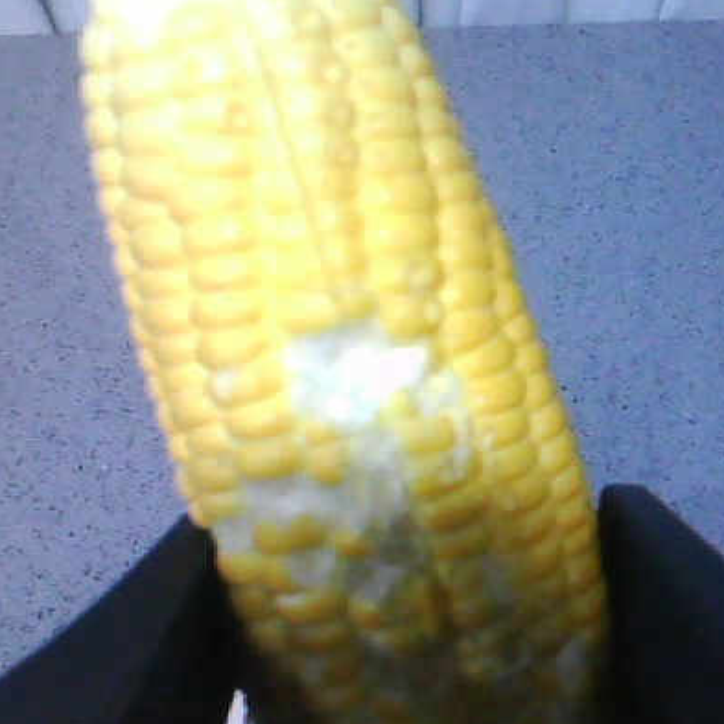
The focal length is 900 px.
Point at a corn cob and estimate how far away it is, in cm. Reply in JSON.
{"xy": [341, 358], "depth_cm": 9.1}
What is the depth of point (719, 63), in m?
0.569
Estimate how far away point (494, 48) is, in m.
0.585
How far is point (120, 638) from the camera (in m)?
0.082
